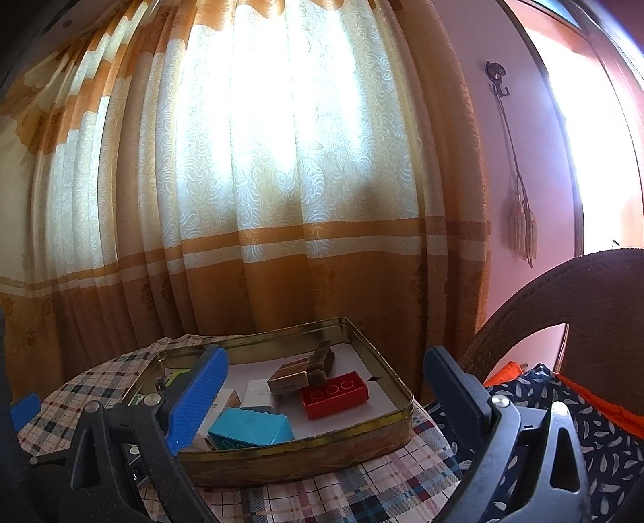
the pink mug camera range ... pink mug not visible
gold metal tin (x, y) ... [306, 451]
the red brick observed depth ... 9 inches
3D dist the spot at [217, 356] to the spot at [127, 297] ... 26 inches
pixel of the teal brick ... [252, 429]
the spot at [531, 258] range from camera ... 19 inches
